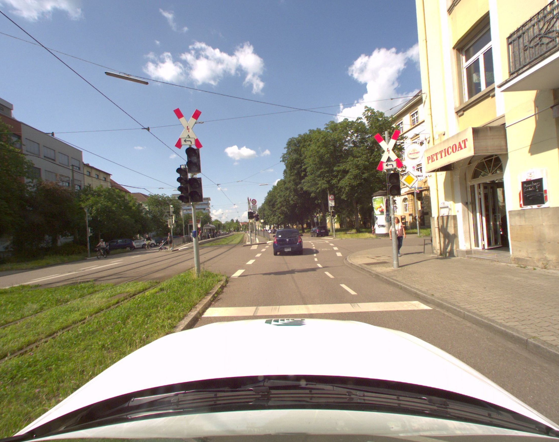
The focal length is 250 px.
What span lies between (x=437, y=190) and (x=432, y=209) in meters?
0.84

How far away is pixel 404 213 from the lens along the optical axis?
38.8 m

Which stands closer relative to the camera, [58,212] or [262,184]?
[58,212]

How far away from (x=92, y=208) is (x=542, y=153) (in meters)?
35.6

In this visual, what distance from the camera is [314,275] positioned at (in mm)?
7949

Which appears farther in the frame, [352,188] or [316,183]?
[316,183]

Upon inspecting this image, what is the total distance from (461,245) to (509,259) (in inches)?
77.0

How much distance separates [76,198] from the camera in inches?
1322

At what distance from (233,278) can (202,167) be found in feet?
11.7

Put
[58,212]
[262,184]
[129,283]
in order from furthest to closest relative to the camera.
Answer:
[262,184], [58,212], [129,283]

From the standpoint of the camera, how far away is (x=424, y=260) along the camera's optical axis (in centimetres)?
859

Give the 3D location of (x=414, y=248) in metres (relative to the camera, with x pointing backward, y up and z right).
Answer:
(-13.07, -1.46, 7.25)

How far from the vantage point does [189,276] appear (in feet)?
25.6

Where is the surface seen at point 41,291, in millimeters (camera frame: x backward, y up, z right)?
(-7379, -2084, -7109)

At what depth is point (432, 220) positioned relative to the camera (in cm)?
991

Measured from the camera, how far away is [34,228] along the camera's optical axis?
24.1 metres

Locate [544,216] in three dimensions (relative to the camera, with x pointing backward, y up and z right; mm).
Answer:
(-5798, 102, 6352)

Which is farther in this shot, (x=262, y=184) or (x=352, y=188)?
(x=262, y=184)

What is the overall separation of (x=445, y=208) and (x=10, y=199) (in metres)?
31.7

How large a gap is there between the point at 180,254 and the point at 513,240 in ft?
59.8

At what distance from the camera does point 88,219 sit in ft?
81.5

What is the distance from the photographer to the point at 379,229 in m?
23.2

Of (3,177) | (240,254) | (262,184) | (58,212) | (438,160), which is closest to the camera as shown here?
(438,160)
